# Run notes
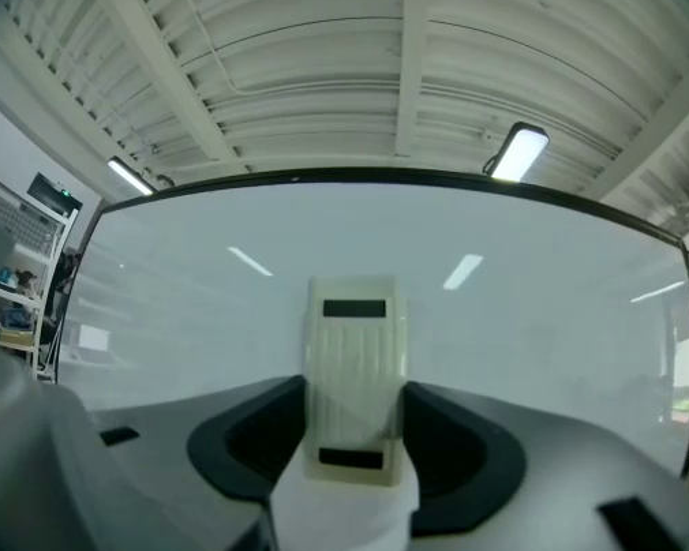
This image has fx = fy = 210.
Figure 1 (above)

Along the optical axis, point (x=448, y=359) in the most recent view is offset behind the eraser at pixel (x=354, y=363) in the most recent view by 2.4 cm.
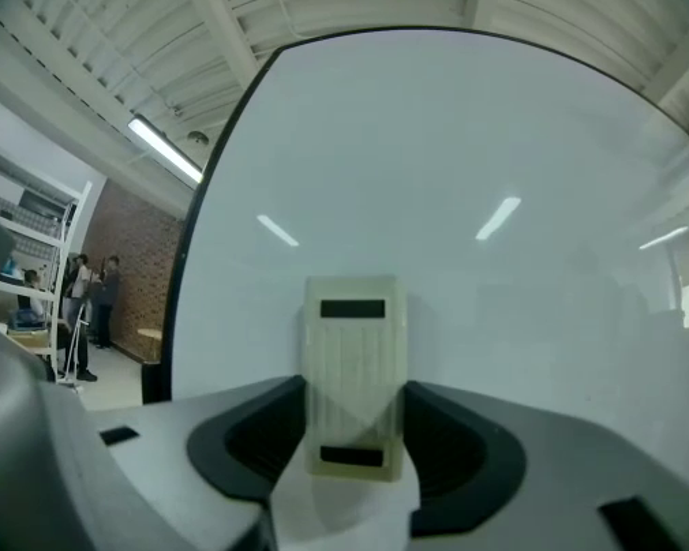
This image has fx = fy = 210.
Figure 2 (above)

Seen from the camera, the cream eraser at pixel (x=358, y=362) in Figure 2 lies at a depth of 9.5 cm.
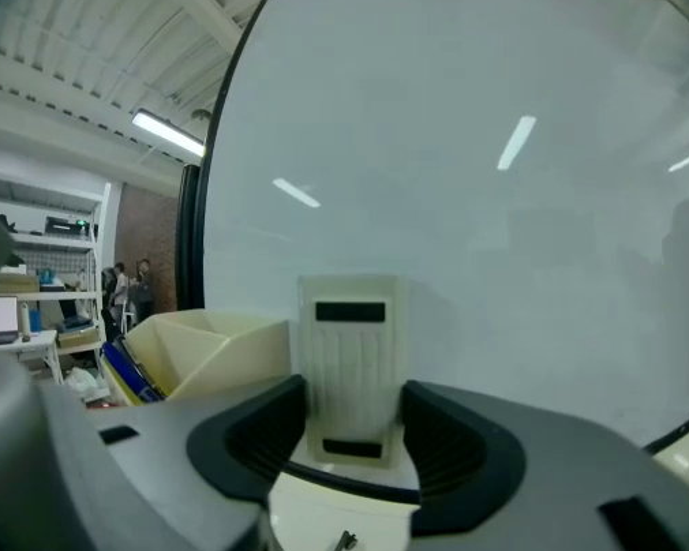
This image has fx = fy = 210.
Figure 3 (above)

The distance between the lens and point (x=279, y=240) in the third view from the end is 17.9 cm.
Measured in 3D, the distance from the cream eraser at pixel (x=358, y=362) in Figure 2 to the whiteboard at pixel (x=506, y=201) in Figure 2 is 16.5 cm.
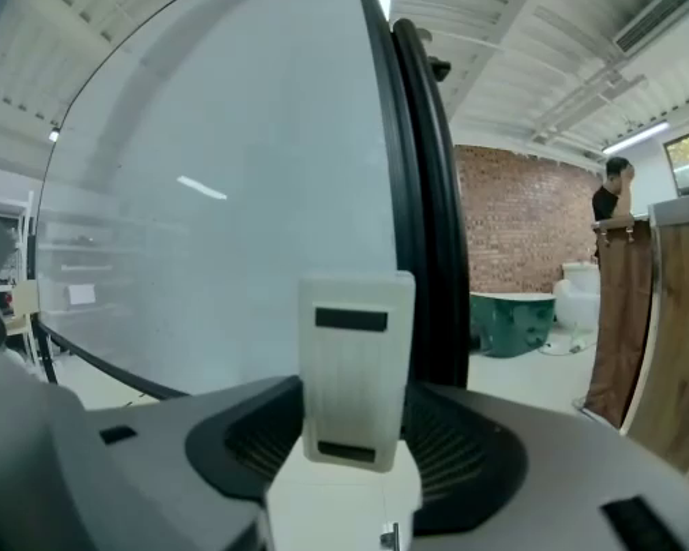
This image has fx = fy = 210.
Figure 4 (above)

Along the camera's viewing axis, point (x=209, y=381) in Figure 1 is 14.8 cm out.
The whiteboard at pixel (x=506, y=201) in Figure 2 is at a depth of 13.4 cm.
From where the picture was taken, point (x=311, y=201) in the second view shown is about 16.9 cm away.
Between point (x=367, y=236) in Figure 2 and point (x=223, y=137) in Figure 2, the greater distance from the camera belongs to point (x=223, y=137) in Figure 2.
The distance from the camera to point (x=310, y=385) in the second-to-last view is 9.5 cm.
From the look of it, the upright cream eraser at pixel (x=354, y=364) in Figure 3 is 8.9 cm from the camera.
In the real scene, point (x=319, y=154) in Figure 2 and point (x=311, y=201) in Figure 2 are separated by 5.5 cm, point to point.
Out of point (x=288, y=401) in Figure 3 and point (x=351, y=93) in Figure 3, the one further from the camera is point (x=351, y=93) in Figure 3.
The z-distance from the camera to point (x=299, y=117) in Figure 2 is 20.3 cm.
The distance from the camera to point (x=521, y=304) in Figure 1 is 12.3 cm.
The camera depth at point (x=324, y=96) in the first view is 110.5 cm.
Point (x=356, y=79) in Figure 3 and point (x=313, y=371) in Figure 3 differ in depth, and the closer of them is point (x=313, y=371) in Figure 3.
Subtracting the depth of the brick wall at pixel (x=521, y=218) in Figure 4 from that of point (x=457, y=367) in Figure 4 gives -209.4 cm.
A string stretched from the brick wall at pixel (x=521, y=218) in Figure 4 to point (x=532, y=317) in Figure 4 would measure 156.3 cm.
